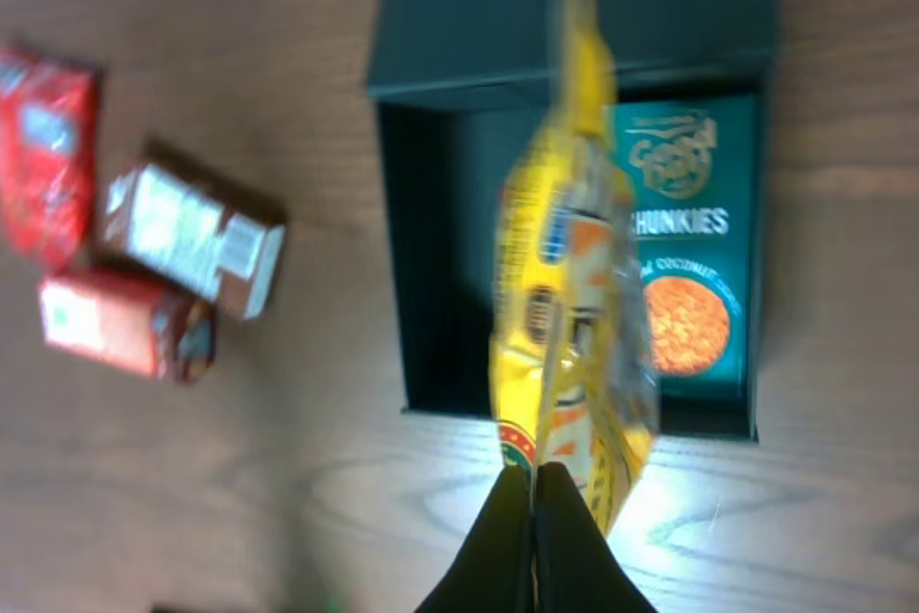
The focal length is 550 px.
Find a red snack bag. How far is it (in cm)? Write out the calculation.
Position in the image: (41, 92)
Edge pixels: (42, 58), (42, 263)
Apparent size = 263 − 58 = 205 px
Actual size ≈ 17.2 cm
Depth = focal length × actual size / apparent size = 550 × 17.2 / 205 = 46.1 cm
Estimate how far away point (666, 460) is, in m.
0.37
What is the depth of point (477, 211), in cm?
36.7
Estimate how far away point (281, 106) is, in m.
0.40
